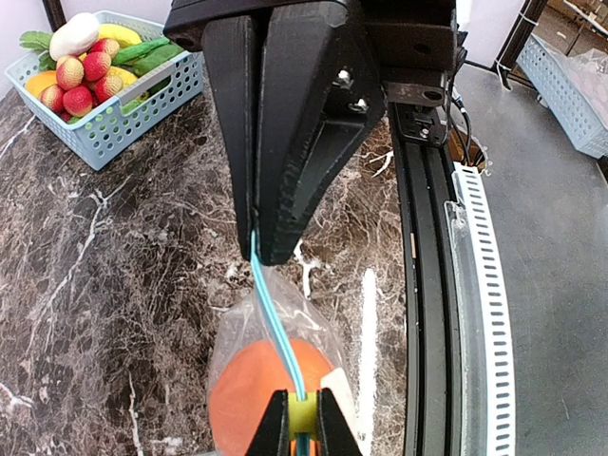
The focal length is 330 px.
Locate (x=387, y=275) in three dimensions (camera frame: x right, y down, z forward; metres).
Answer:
(0.089, 0.045, 0.310)

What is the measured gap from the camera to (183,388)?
23.9cm

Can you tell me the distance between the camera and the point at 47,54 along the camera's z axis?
368 mm

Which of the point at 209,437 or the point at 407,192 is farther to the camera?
the point at 407,192

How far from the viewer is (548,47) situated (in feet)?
1.52

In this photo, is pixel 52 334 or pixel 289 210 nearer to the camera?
pixel 289 210

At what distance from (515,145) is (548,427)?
1.365 ft

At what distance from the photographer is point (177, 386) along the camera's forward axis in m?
0.24

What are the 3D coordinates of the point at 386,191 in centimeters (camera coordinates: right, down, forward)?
(10.3, -4.4, 36.2)

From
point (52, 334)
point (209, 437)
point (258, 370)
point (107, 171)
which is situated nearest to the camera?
point (258, 370)

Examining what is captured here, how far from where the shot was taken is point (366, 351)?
27.0 cm

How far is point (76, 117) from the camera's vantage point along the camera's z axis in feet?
1.04

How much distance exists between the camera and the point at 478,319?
0.948 feet

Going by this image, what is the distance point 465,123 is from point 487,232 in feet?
0.61

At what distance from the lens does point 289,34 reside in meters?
0.07

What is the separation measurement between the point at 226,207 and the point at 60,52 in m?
0.31

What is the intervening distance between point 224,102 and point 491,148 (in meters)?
0.47
